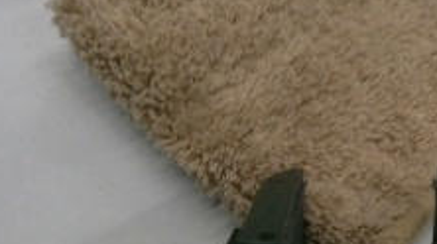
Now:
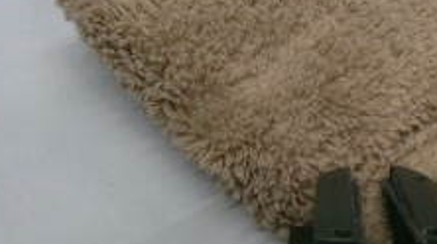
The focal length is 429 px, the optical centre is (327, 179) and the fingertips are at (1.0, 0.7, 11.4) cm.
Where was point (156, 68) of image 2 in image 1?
[142, 78]
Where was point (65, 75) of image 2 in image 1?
[57, 85]
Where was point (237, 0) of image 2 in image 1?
[219, 18]
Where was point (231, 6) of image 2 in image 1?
[213, 23]
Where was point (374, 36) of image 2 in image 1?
[345, 59]
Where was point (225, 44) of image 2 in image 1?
[207, 56]
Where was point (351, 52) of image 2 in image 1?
[323, 74]
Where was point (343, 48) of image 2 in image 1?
[317, 69]
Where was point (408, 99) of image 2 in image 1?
[375, 112]
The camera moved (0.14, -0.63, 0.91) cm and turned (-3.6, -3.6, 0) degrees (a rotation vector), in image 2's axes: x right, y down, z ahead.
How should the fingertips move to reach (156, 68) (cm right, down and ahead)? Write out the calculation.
Match in image 1: (142, 78)
Lens distortion: small
Without the rotation = (142, 78) rotated by (3.6, 3.6, 0) degrees = (170, 52)
Parallax in y = 52 - 68 = -16 px
Pixels from centre = 52 - 179 = -127 px
Depth = (focal length · move down - pixels from centre · move ahead) / parallax = (429 · (-0.63) - (-127) · 0.91) / (-16) = (-270.27 - (-115.57)) / (-16) = -154.7 / (-16) = 9.7 cm
Right of the camera = (x - centre x) · depth / focal length = (156 - 327) · 9.7 / 429 = -3.9 cm
Down from the camera = (y - centre y) · depth / focal length = (68 - 179) · 9.7 / 429 = -2.5 cm
Offset = (right, down, depth) - fingertips = (-3.9, -2.5, 9.7) - (1.0, 0.7, 11.4) = (-4.9, -3.2, -1.7) cm
Between the fingers? no
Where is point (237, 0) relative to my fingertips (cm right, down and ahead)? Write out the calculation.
Match in image 1: (219, 18)
Lens distortion: small, but the point shifts too little to triangulate reliably
Depth ≈ 11.1 cm
Right of the camera = (x - centre x) · depth / focal length = (237 - 327) · 11.1 / 429 = -2.3 cm
Down from the camera = (y - centre y) · depth / focal length = (0 - 179) · 11.1 / 429 = -4.6 cm
Offset = (right, down, depth) - fingertips = (-2.3, -4.6, 11.1) - (1.0, 0.7, 11.4) = (-3.3, -5.3, -0.3) cm
Between the fingers? no
